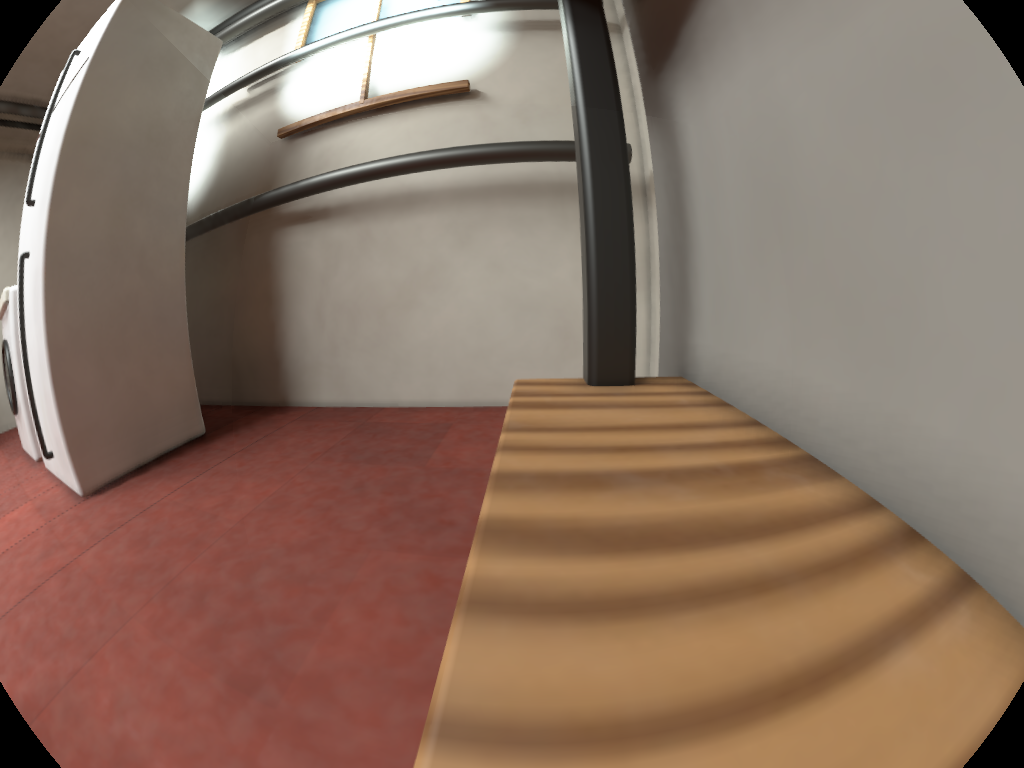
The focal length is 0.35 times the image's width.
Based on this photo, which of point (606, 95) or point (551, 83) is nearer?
point (606, 95)

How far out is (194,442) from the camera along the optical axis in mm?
998

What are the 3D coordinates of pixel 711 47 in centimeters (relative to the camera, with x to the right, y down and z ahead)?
(17.2, -29.0, 17.4)

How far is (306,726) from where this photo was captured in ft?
0.699

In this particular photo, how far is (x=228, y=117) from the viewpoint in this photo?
1.152 m

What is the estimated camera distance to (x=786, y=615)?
65mm

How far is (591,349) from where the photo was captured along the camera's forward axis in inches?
13.23

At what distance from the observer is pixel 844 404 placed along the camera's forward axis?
0.130 metres

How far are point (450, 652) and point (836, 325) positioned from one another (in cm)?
22.3

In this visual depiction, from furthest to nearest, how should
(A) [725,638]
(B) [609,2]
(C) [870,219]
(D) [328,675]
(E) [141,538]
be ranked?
1. (B) [609,2]
2. (E) [141,538]
3. (D) [328,675]
4. (C) [870,219]
5. (A) [725,638]

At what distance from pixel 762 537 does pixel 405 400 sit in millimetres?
1448

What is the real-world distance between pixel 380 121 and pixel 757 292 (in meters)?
1.615

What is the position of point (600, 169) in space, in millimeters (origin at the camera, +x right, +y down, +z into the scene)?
(85, -205, 292)

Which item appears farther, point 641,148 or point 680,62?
point 641,148

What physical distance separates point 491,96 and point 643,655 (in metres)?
1.642

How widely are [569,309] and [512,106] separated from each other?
884 mm

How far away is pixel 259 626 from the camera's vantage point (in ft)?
1.116

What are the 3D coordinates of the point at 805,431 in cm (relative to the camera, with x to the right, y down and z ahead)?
(17.7, 2.9, 16.3)

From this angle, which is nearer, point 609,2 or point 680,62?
point 680,62

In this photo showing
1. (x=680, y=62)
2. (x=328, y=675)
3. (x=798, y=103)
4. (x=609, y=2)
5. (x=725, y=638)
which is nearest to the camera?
(x=725, y=638)

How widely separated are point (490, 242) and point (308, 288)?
0.828 m

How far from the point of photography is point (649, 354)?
1338 mm

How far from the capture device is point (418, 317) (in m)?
1.363
